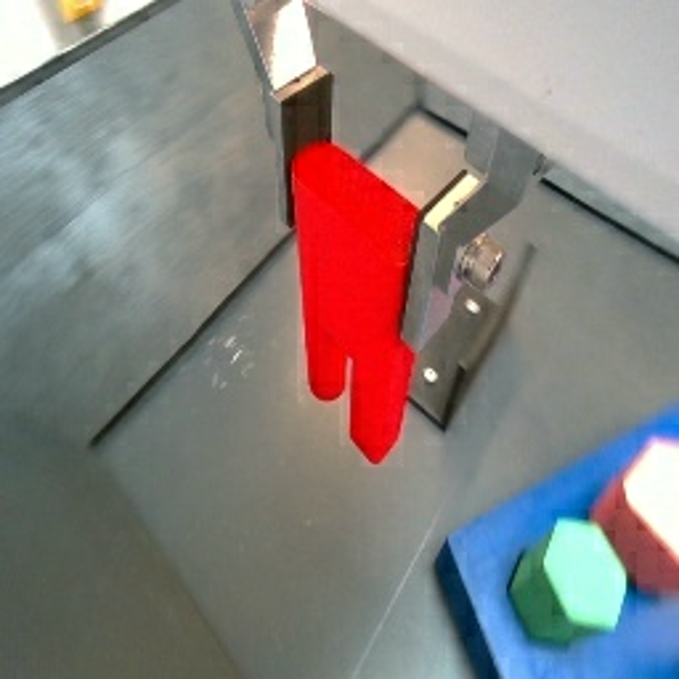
### Let me know the depth of pixel (497, 396). In centimetres, please. Round it.
37cm

### Work out how far pixel (163, 141) is from the camera's viewpoint. In centimetres, please. Round it.
39cm

### What's the depth to pixel (431, 492) in centimetres? Round it.
33cm

### Which lies at a shorter distance from the camera: pixel (327, 125) or pixel (176, 340)?
Pixel (327, 125)

### Pixel (120, 226) vs pixel (287, 576): is the first one nearer the camera?
No

